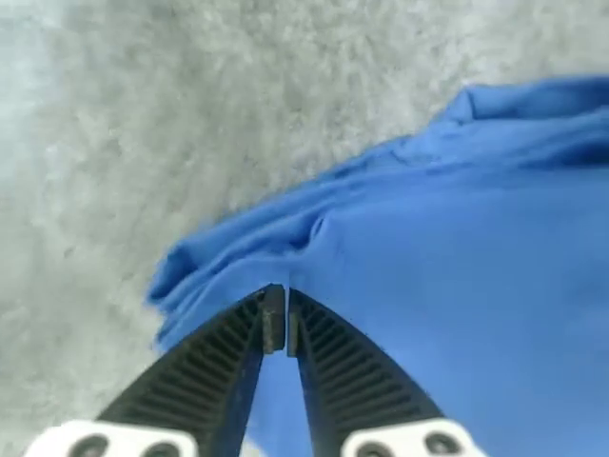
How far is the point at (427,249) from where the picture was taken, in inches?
It's roughly 5.6 inches from the lens.

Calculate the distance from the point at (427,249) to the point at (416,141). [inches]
approx 1.4 inches

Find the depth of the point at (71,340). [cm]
It's 17.6 centimeters away.

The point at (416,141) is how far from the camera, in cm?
About 12.8 centimeters.

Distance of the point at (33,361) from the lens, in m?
I'd estimate 0.181 meters.

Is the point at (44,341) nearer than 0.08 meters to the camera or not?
No.

